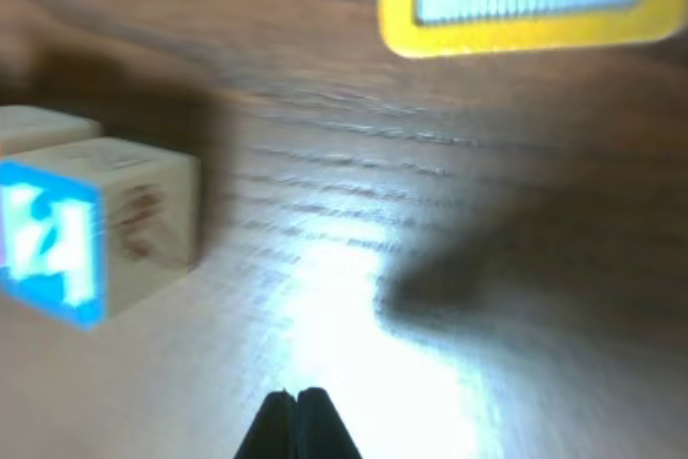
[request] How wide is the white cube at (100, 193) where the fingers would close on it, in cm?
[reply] 3.9
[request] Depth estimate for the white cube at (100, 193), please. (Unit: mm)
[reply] 95
